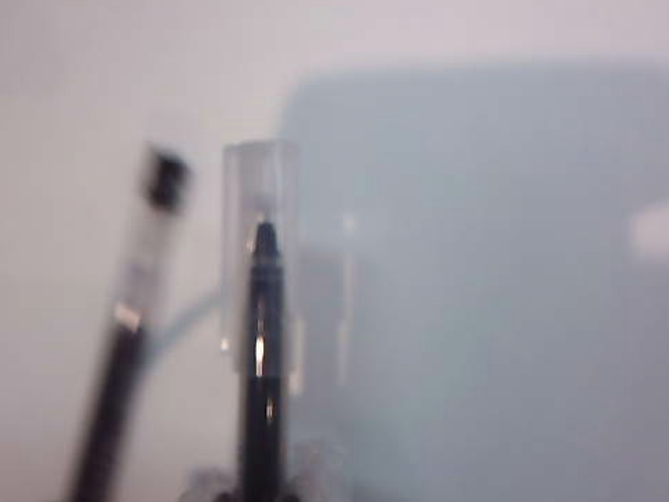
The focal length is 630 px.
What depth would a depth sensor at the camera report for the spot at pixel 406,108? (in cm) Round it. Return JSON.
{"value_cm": 13}
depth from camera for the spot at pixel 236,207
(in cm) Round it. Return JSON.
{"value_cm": 14}
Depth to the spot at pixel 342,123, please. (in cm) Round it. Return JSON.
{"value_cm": 13}
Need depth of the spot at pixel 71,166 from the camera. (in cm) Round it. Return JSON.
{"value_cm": 15}
